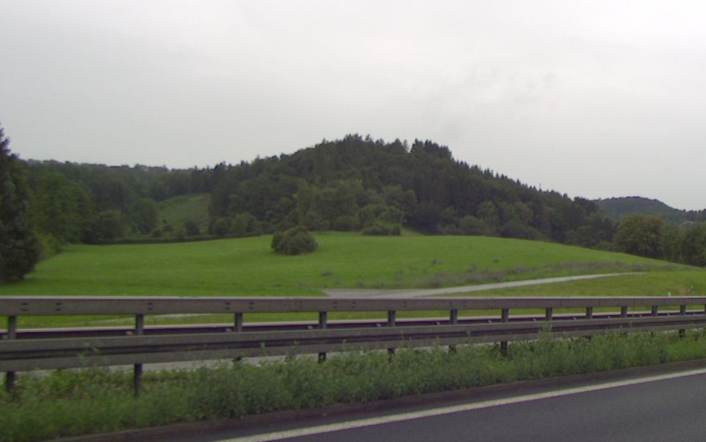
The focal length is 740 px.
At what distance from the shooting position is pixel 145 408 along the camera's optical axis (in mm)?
7770

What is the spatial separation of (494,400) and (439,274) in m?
48.9

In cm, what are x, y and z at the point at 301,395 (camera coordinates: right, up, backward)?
(-58, -199, -867)

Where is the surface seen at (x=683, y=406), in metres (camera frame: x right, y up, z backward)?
(4.11, -2.21, -8.67)

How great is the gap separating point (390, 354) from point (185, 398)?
368 centimetres

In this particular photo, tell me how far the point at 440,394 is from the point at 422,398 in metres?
0.40

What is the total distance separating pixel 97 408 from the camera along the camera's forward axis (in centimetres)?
746

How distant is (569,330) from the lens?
13400mm

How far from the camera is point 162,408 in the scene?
772 centimetres

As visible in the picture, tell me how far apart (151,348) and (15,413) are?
1889 millimetres

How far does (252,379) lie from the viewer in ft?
27.2

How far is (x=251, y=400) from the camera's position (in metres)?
8.30

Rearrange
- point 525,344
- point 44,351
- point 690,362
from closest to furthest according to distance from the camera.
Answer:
point 44,351, point 525,344, point 690,362

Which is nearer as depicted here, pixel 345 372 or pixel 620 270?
pixel 345 372

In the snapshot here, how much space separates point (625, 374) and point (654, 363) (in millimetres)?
1211

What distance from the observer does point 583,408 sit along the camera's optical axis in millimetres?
8754

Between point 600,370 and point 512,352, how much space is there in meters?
1.53

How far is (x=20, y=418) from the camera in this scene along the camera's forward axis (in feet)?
22.8

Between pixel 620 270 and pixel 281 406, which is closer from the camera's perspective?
pixel 281 406

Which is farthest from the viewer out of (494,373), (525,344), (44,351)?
(525,344)

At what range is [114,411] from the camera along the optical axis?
7436mm

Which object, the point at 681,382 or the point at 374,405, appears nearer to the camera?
the point at 374,405

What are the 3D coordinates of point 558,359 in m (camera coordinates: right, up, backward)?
(3.42, -2.20, -11.81)
